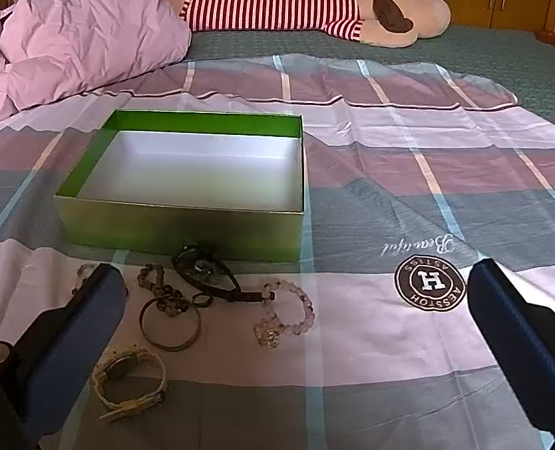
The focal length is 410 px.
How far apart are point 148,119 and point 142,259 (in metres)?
0.22

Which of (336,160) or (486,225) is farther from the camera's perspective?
(336,160)

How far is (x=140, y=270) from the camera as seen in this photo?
1.415ft

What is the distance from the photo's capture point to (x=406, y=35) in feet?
3.31

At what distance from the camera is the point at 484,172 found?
58.0 cm

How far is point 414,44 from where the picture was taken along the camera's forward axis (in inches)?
42.35

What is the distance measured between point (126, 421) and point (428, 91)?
0.81 meters

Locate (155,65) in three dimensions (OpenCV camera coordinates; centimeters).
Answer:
(-27.4, -34.1, 82.6)

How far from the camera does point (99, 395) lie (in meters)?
0.31

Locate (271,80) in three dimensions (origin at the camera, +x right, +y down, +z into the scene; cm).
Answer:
(-1.5, -29.7, 81.3)

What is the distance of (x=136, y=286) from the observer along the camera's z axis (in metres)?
0.42

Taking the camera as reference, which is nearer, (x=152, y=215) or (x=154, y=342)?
(x=154, y=342)

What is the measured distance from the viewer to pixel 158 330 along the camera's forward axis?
378 millimetres

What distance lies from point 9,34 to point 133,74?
0.30 m

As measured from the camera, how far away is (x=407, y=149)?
626 mm

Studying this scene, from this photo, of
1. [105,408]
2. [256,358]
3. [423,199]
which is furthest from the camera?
[423,199]

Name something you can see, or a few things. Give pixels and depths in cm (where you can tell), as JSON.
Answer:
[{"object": "clear bead bracelet", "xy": [288, 314]}, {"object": "plaid sheet", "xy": [438, 180], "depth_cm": 56.6}]

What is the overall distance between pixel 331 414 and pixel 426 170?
0.40 meters
